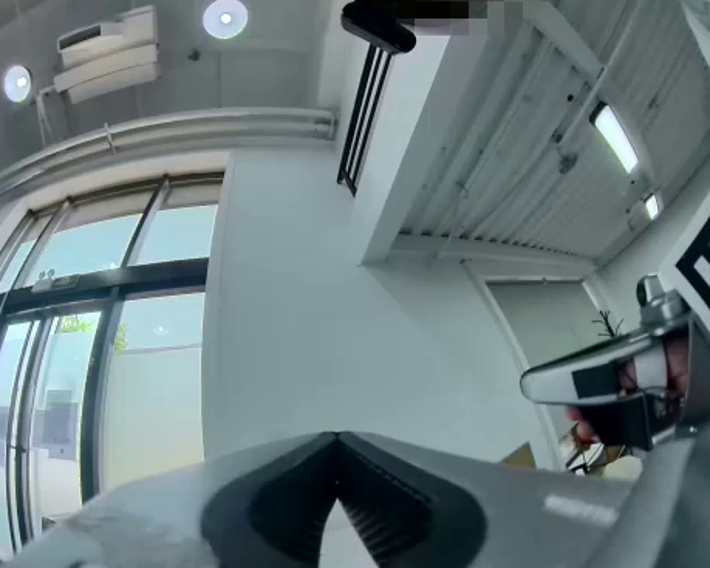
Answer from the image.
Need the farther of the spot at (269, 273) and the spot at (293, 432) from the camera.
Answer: The spot at (269, 273), by depth.
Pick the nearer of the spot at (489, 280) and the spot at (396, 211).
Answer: Looks like the spot at (396, 211).
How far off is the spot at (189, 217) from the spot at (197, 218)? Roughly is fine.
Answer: Just about 0.1 metres.
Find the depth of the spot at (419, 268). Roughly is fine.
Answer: The camera is 2.0 metres from the spot at (419, 268).
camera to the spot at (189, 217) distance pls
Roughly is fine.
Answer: I'd say 2.3 metres.
